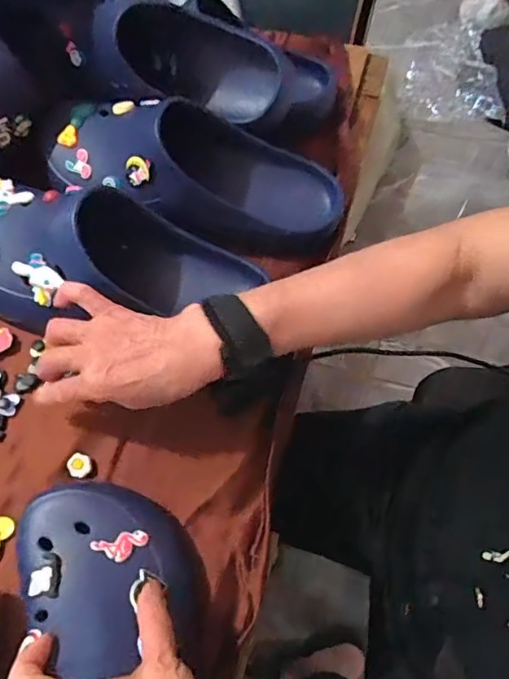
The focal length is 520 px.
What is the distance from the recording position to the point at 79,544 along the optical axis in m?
0.35

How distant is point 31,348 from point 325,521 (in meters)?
0.32

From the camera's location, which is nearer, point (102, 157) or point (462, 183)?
point (102, 157)

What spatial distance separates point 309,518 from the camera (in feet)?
1.68

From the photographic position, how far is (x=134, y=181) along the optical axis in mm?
479

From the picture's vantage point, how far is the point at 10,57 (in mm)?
475

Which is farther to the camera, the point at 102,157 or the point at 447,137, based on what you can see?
the point at 447,137

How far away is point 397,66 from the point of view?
142.3 cm

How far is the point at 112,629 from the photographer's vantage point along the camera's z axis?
32.0cm

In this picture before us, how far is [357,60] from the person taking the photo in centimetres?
64.7

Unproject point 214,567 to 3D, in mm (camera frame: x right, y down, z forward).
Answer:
(-30, 174, 386)

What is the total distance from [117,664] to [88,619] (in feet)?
0.11

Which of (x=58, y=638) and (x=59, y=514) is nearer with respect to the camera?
(x=58, y=638)

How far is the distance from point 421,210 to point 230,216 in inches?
36.32

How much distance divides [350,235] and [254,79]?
75.9 centimetres

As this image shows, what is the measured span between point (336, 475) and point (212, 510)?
158mm

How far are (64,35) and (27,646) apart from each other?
21.17 inches

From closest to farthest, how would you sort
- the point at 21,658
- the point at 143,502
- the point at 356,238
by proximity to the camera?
the point at 21,658, the point at 143,502, the point at 356,238

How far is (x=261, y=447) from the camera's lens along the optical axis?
17.10 inches

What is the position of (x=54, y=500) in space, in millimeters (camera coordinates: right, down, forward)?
(-141, 115, 363)

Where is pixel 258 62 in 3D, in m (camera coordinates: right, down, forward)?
(0.004, -0.256, 0.506)

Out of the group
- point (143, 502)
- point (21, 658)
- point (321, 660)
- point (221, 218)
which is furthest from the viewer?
point (321, 660)

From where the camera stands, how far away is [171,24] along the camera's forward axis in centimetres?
48.5
